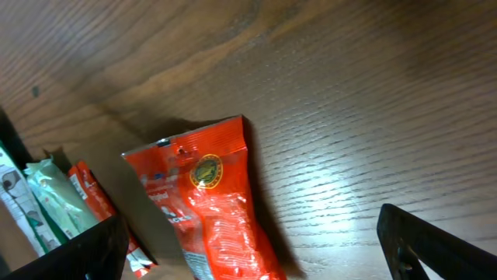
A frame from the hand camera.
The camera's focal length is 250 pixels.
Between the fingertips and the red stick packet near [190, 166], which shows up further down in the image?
the fingertips
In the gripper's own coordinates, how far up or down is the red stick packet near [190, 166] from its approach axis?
33 mm down
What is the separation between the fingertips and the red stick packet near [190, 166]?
116 mm
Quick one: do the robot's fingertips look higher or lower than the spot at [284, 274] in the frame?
higher
